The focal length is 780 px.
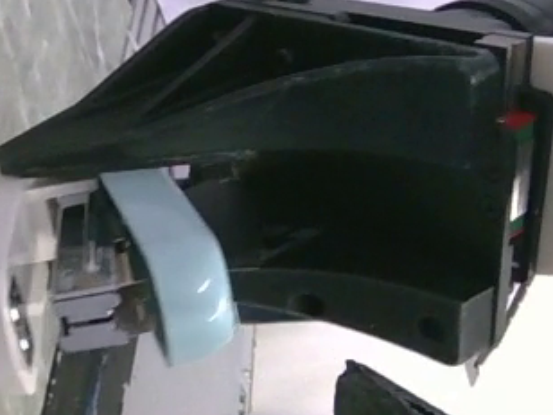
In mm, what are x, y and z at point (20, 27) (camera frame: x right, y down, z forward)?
(-176, -124, 524)

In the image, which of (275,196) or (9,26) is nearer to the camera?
(275,196)

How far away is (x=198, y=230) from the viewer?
0.169 m

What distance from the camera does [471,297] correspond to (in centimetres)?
19.4

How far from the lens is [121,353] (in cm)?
62.7

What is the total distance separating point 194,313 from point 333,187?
77 millimetres

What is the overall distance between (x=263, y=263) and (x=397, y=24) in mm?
69

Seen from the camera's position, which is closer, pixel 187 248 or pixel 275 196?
pixel 187 248

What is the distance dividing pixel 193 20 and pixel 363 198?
72 mm

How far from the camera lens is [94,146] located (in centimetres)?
19.2

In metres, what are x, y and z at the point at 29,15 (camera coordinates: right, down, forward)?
(-0.174, -0.136, 0.539)

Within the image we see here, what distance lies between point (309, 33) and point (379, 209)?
0.161 feet

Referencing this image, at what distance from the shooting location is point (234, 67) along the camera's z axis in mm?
217

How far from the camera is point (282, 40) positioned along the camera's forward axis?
21.3 cm

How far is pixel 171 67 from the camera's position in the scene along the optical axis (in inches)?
8.90

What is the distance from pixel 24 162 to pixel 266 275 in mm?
70

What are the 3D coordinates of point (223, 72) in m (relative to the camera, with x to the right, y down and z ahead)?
(-0.015, -0.036, 0.215)

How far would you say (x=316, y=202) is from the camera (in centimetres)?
22.9

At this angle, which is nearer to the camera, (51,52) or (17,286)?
(17,286)

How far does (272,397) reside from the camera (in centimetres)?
219.4

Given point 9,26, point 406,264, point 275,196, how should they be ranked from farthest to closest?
point 9,26 > point 275,196 > point 406,264

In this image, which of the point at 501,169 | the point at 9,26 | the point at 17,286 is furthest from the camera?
the point at 9,26

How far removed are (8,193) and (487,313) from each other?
0.400ft
